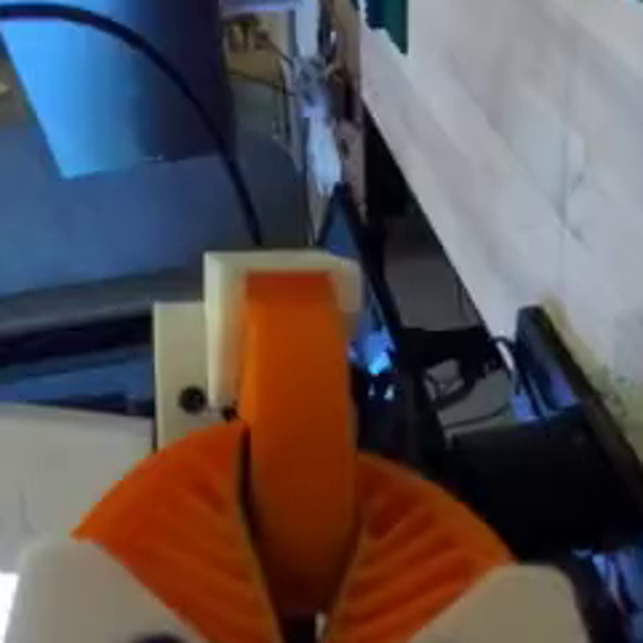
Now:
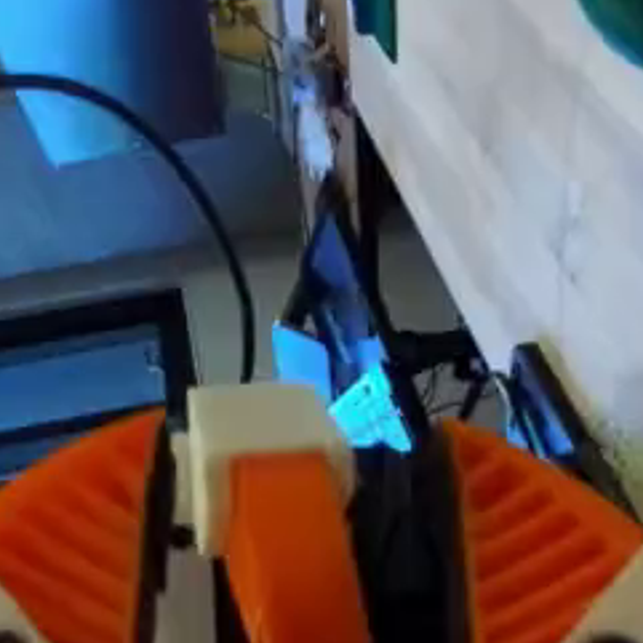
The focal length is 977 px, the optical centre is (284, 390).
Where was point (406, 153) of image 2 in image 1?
[414, 139]
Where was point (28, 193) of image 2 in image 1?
[37, 212]
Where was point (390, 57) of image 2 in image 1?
[401, 49]
